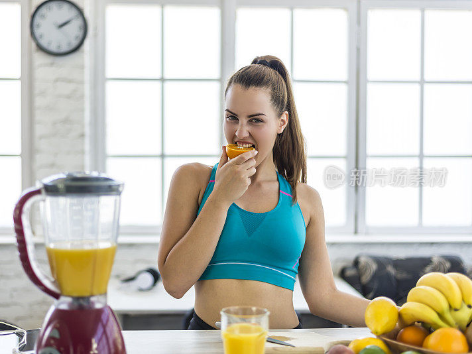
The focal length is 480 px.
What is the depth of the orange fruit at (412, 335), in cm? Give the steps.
Endpoints: (398, 332), (425, 339)
True size: about 5.1 cm
Size in pixels = sqrt((425 - 398)^2 + (339 - 332)^2) = 28 px
Distance from the camera = focal length * true size / size in pixels = 480 * 5.1 / 28 = 87.4 cm
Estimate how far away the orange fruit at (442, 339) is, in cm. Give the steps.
Endpoints: (423, 341), (468, 347)
True size: about 7.8 cm
Size in pixels = sqrt((468 - 423)^2 + (347 - 341)^2) = 45 px
Distance from the camera = focal length * true size / size in pixels = 480 * 7.8 / 45 = 83.2 cm
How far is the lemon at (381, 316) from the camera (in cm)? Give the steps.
Endpoints: (380, 296), (380, 335)
True size: about 7.3 cm
Size in pixels = 335 - 296 = 39 px
Distance from the camera = focal length * true size / size in pixels = 480 * 7.3 / 39 = 89.8 cm
